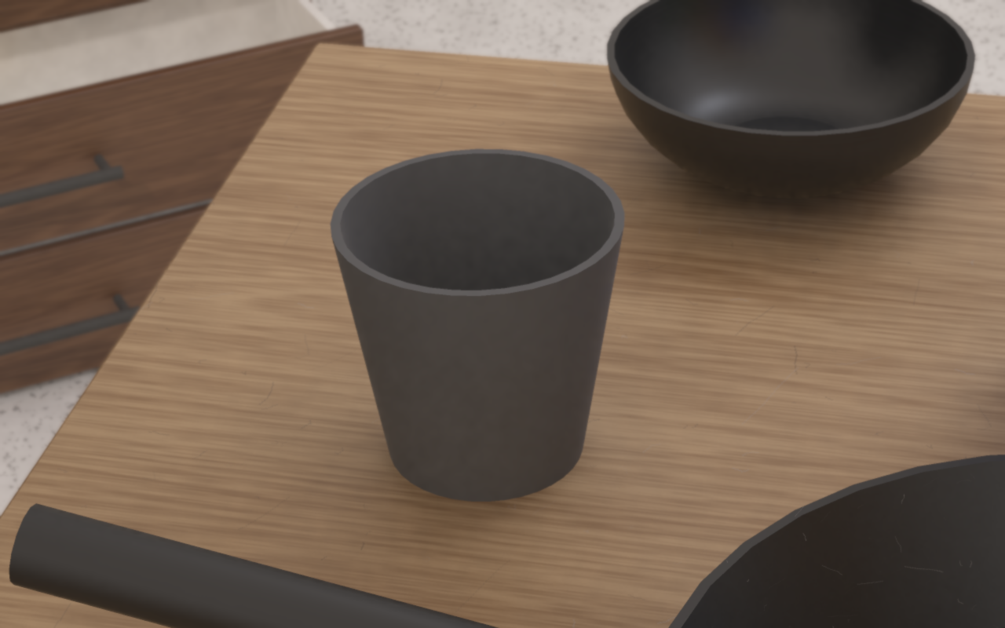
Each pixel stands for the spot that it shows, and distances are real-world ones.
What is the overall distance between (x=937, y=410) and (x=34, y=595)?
0.963 feet

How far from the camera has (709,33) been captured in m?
0.961

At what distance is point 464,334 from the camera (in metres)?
0.700

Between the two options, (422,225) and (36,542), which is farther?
(422,225)

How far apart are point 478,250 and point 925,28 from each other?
0.251 m

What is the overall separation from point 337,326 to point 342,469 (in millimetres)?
85

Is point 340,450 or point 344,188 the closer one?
point 340,450

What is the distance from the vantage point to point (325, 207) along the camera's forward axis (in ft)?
2.974

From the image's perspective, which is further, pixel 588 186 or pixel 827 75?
pixel 827 75

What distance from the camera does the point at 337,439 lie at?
2.548 feet

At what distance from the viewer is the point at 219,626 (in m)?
0.613

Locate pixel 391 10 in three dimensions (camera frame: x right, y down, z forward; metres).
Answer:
(-0.121, -0.331, 2.612)

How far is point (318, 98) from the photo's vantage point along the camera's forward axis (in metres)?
0.984

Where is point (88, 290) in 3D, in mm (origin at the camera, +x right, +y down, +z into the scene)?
(-341, -19, 1973)

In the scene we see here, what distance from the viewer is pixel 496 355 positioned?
27.80 inches

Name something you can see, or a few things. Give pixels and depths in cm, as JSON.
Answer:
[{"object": "cup", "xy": [486, 353], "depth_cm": 70.5}]

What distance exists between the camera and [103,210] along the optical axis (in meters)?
1.944

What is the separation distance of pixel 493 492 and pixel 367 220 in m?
0.094
